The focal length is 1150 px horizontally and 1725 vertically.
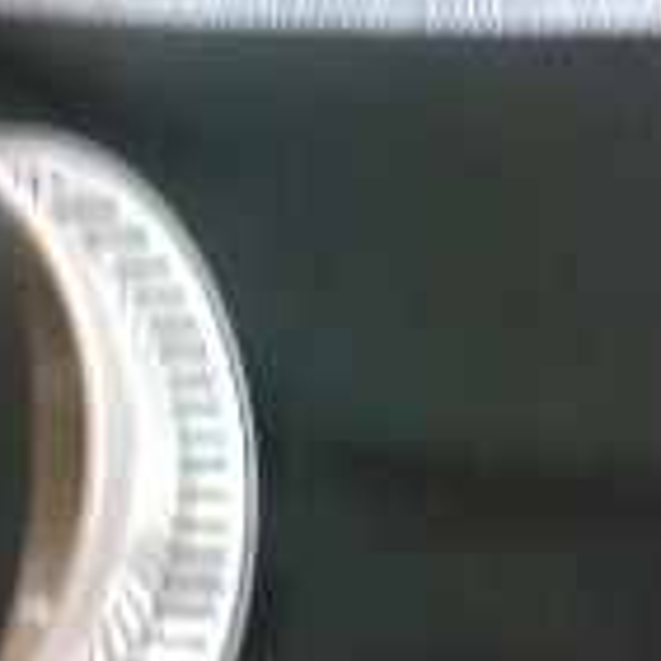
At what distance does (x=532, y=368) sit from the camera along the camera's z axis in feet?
1.23

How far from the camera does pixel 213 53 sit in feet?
1.27

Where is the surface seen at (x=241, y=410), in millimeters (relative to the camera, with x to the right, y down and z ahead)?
(-27, 16, 354)

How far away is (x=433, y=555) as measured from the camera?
1.211ft

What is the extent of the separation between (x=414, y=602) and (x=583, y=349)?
0.08 m

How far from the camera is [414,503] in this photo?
37.1 centimetres

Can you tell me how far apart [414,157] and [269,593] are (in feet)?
0.35

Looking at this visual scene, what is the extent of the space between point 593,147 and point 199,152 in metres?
0.13

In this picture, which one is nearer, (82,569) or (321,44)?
(82,569)

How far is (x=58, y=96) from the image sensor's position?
15.23 inches

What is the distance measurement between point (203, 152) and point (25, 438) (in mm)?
224

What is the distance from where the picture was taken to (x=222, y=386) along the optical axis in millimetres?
354

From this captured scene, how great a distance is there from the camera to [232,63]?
15.25 inches

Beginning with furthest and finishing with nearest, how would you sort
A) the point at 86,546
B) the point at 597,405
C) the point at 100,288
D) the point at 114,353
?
the point at 597,405
the point at 100,288
the point at 114,353
the point at 86,546

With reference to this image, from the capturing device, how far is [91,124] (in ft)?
1.26

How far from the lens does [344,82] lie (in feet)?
1.26

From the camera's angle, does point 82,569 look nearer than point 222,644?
Yes

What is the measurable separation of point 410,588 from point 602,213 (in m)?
0.10

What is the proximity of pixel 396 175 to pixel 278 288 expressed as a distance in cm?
4.6

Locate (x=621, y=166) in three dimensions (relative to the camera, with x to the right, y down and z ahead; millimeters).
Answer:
(96, -36, 379)

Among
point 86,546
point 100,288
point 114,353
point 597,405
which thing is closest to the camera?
point 86,546

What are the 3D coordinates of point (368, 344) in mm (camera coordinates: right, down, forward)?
(12, 3, 376)

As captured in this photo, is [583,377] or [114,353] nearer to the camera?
[114,353]
